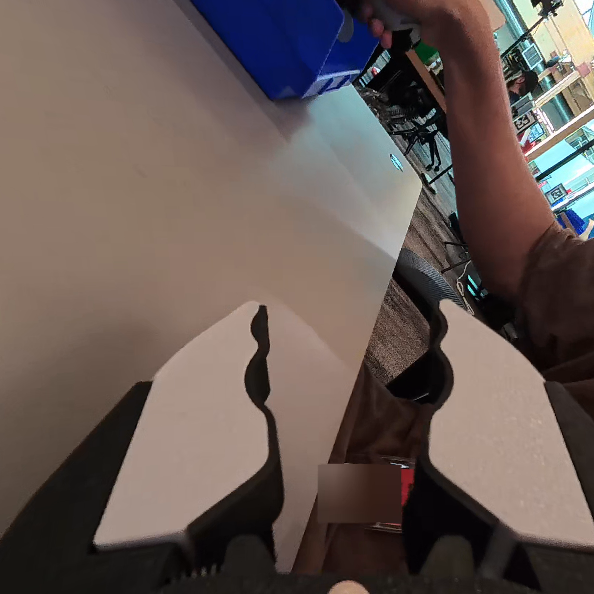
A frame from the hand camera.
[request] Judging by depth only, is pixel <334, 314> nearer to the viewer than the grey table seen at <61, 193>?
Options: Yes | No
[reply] No
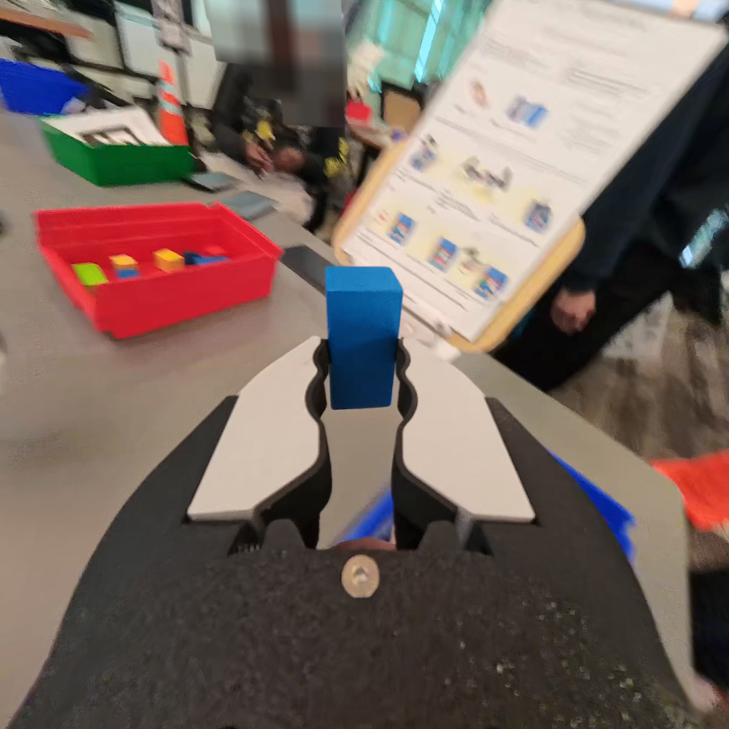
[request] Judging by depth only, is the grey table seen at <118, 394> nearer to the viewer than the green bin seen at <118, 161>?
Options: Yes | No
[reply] Yes
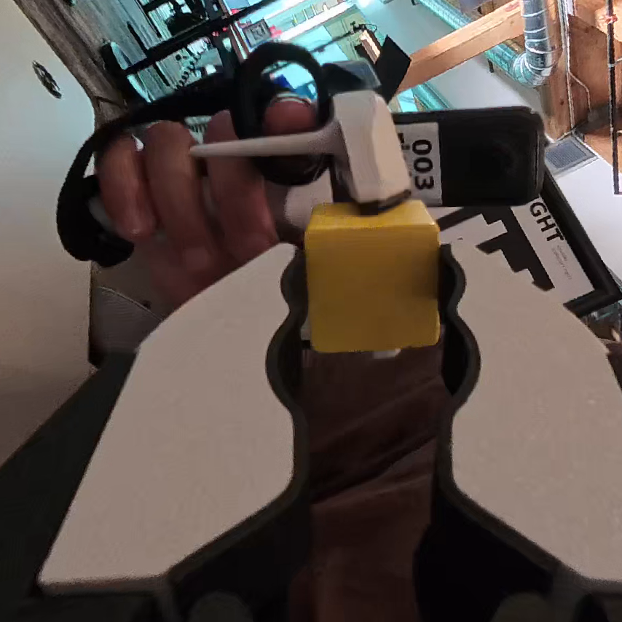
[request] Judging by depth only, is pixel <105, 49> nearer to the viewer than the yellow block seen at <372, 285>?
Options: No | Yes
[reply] No
